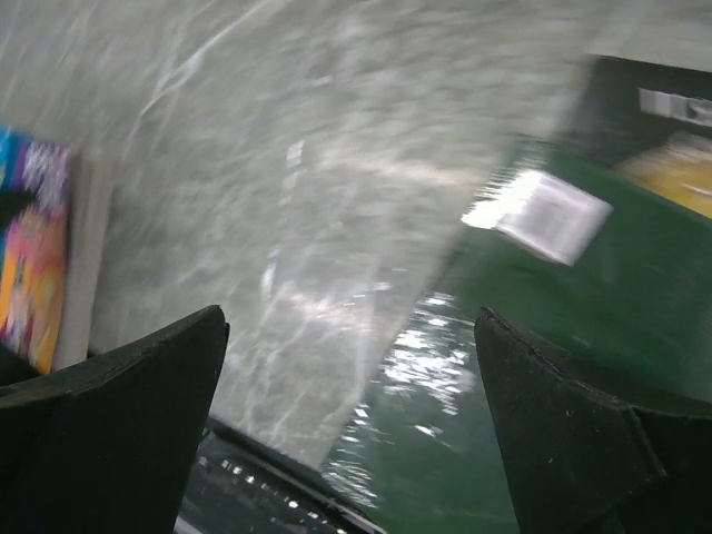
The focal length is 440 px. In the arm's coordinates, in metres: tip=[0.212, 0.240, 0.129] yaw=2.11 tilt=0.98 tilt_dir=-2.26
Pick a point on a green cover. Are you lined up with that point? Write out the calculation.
Green cover: pixel (416, 458)
Spot straight below the gripper: (434, 303)
Gap right in the picture ≈ -0.009 m
Gap up in the picture ≈ -0.083 m
Picture right, in the arm's axes = (cos(yaw), sin(yaw)) = (cos(2.11), sin(2.11)) = (-0.513, 0.858)
Picture up, in the arm's axes = (-sin(yaw), cos(yaw)) = (-0.858, -0.513)
Move = gap right × picture right + gap up × picture up = -0.009 × (-0.513, 0.858) + (-0.083) × (-0.858, -0.513) = (0.076, 0.035) m
New position = tip + move = (0.212, 0.240) + (0.076, 0.035) = (0.288, 0.275) m
Length of the move = √(0.076² + 0.035²) = 0.084 m
Lined up (within 0.02 m)? 0.084 ≥ 0.02, so no
